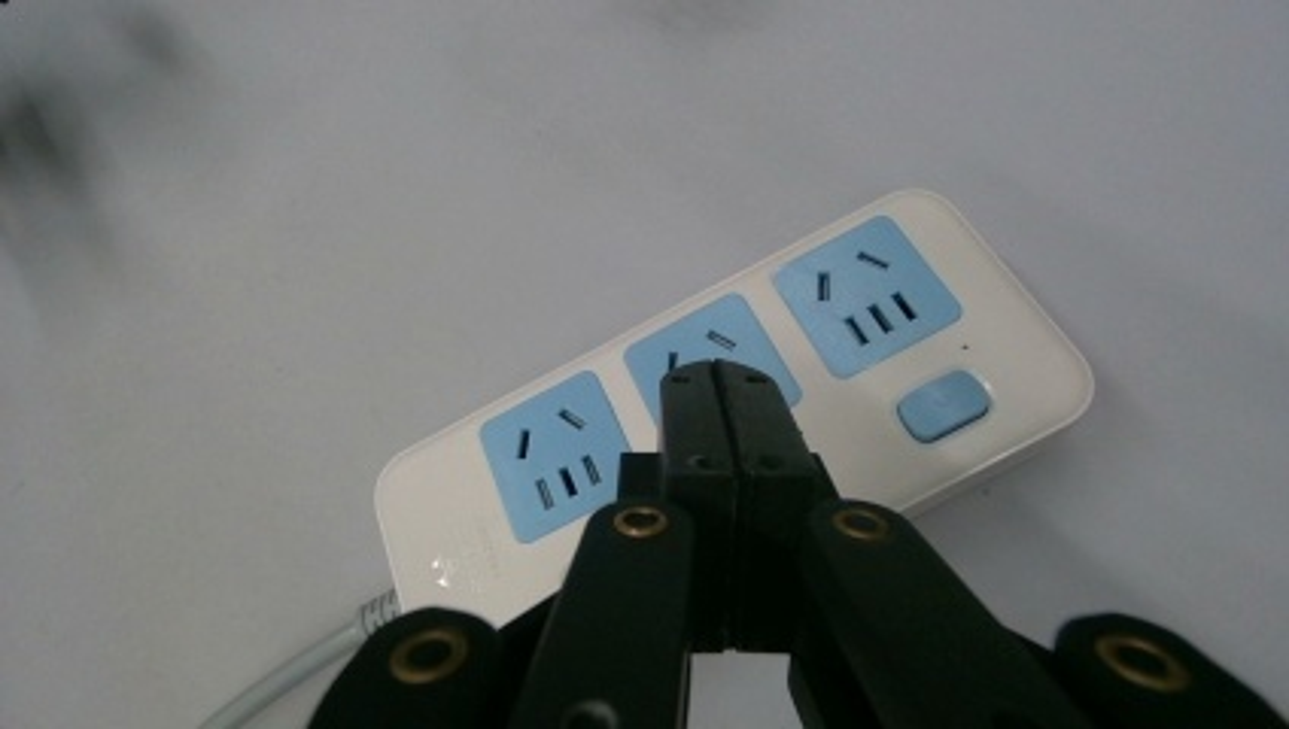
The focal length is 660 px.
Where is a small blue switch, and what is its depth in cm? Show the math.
Pixel: (946, 402)
Edge pixels: (907, 425), (979, 386)
Span in pixels = sqrt((979 - 907)**2 + (425 - 386)**2) = 82 px
True span ~ 1.8 cm
Depth = focal length * true span / span in pixels = 660 * 1.8 / 82 = 14.5 cm
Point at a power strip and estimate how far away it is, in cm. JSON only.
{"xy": [919, 359], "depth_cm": 15.0}
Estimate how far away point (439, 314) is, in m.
0.224
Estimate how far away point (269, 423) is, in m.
0.225
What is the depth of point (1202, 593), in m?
0.144
